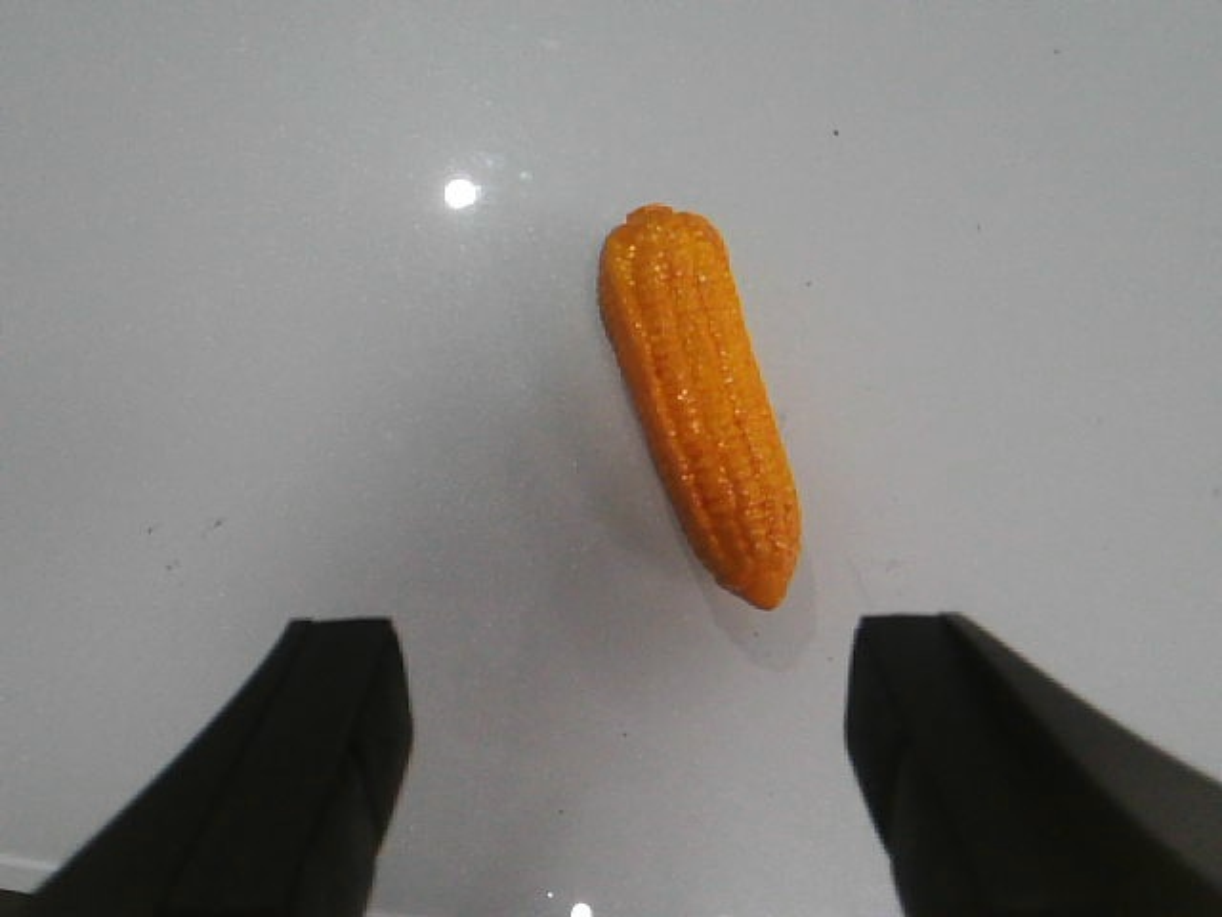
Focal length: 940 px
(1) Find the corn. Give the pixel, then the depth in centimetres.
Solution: (701,402), 29 cm
